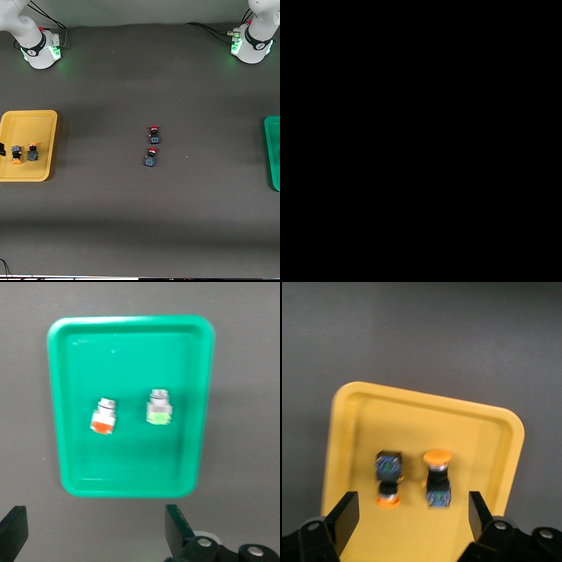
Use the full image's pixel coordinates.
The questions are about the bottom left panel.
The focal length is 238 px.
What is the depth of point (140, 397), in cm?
43.3
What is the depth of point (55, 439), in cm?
46.7
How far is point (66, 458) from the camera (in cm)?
44.6
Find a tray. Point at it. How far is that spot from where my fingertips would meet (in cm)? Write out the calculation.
Where the fingertips would meet: pixel (96, 520), depth: about 16.4 cm
Tray: pixel (128, 350), depth: about 40.4 cm
Ahead = object depth - fingertip depth = 40.4 - 16.4 = 24.0 cm
Right of the fingertips: about 3.9 cm
Down from the fingertips: about -20.1 cm
Total distance = sqrt(ahead^2 + right^2 + down^2) = sqrt(24.0^2 + 3.9^2 + (-20.1)^2) = 31.5 cm
